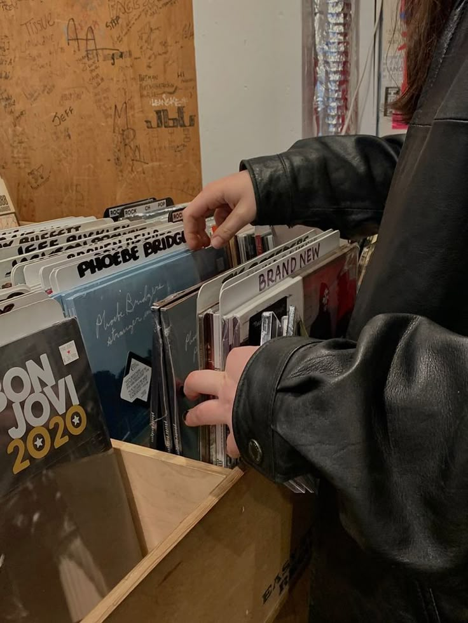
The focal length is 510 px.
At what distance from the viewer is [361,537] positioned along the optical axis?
47 cm

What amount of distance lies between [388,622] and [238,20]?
5.64 ft

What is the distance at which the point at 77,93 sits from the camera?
6.29ft

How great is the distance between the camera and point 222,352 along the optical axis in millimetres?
676

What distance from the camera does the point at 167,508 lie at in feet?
2.58

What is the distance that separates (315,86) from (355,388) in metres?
1.45

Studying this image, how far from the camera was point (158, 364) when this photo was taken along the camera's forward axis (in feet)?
2.44

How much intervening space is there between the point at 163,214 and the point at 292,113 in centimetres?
78

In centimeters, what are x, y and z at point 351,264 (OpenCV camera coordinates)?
(23, -9, 103)

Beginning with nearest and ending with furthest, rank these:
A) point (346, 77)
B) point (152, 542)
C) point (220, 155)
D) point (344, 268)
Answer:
point (152, 542), point (344, 268), point (346, 77), point (220, 155)

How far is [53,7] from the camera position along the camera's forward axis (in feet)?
5.97

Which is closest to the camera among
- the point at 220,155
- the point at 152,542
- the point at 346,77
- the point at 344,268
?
the point at 152,542

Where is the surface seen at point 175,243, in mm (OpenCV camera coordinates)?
(-109, -126, 949)

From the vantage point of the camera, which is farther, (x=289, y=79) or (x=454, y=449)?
(x=289, y=79)

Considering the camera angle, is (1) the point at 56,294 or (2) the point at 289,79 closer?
(1) the point at 56,294

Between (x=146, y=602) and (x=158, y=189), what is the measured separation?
1.62 m

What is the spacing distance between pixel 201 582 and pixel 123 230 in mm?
619

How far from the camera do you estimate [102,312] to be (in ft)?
2.60

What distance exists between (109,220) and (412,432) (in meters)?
0.86

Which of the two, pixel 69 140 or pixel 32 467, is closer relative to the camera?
pixel 32 467

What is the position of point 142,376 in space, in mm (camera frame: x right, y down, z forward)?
(-156, 110, 873)

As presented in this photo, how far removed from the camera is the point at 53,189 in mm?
2125

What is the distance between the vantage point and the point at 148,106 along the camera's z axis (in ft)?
6.11
